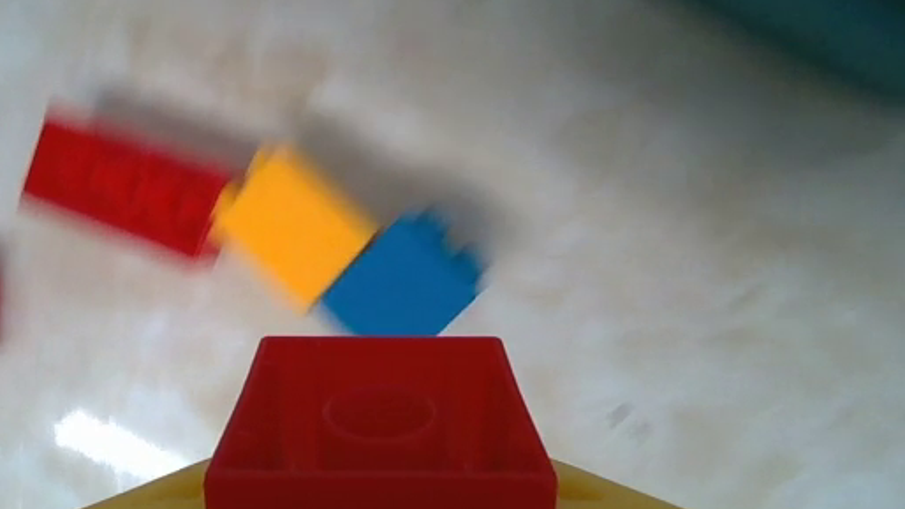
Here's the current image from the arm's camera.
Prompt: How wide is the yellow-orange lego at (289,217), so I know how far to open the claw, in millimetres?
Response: Roughly 38mm

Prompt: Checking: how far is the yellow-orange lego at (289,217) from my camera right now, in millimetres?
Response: Roughly 203mm

